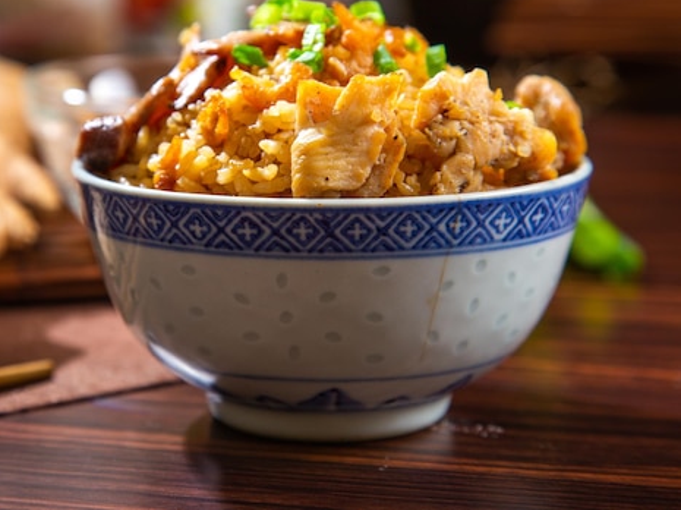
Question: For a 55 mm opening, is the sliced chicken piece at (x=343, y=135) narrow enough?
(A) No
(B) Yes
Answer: B

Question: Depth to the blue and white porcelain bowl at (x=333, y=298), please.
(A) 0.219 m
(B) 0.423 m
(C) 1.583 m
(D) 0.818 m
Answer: B

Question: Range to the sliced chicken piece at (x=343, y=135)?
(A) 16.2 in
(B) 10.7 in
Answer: A

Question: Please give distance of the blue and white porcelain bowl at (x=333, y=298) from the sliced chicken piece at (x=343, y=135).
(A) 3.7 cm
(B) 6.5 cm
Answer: A

